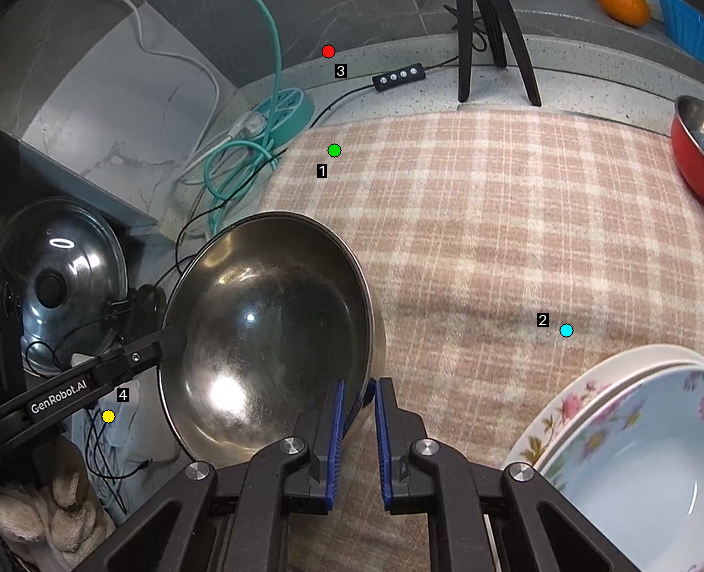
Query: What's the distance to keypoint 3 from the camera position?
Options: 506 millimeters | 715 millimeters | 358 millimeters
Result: 358 millimeters
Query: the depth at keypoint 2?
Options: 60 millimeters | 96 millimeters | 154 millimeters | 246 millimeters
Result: 154 millimeters
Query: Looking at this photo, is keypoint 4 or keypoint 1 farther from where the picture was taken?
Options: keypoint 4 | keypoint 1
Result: keypoint 4
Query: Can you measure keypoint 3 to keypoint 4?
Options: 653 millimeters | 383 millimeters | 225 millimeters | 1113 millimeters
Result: 653 millimeters
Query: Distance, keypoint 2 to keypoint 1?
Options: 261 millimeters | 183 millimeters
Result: 261 millimeters
